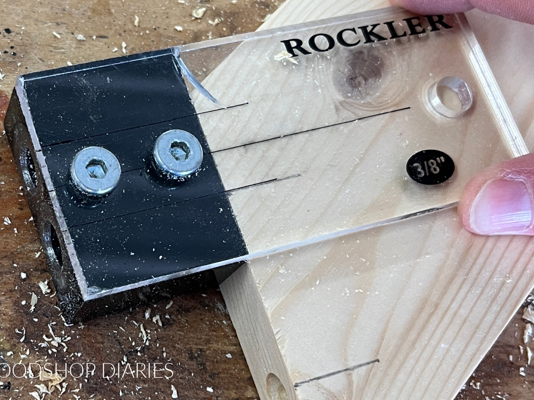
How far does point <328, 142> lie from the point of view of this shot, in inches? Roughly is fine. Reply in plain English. That's 10 in.
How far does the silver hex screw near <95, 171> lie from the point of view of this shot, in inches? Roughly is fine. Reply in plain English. That's 9 in.
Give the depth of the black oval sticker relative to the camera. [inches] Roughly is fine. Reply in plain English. Depth: 10 in.
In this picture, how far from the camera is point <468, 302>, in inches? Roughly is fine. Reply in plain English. About 10 in.
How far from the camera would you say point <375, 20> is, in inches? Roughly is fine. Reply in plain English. Point <375, 20> sits about 10 in away.
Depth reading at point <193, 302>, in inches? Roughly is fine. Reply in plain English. It's about 10 in away.
